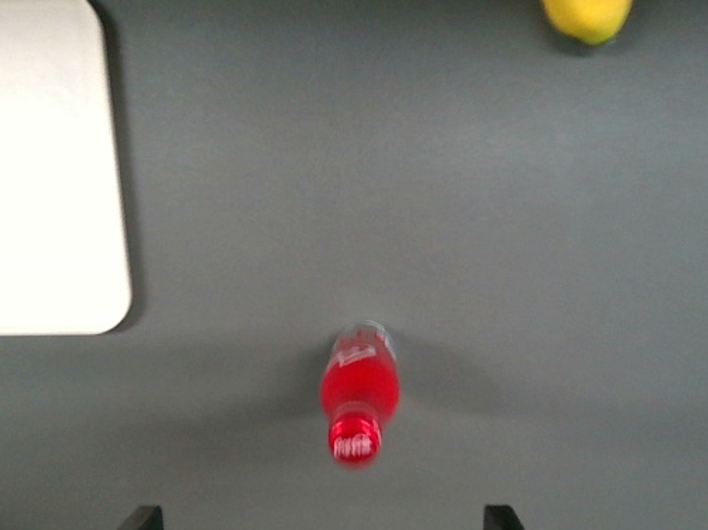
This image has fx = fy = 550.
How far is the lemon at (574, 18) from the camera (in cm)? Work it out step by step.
Actual size ~ 5.1 cm
Opposite edges: (547, 18), (626, 18)
Apparent size = 626 - 547 = 79 px
Distance from the camera = focal length * actual size / apparent size = 550 * 5.1 / 79 = 35.5 cm
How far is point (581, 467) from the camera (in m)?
0.461
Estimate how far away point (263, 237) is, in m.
0.437
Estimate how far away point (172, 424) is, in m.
0.470
